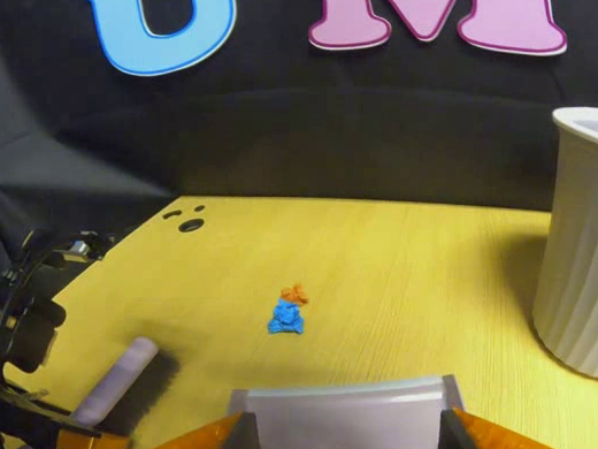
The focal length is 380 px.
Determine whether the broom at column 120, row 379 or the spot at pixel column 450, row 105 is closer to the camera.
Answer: broom at column 120, row 379
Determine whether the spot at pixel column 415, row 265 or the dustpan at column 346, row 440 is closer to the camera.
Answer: dustpan at column 346, row 440
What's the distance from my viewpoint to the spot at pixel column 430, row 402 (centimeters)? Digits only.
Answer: 26.8
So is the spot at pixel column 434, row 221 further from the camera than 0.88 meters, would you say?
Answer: No.
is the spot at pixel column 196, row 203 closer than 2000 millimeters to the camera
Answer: Yes.
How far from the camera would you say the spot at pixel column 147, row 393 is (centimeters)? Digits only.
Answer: 33.7
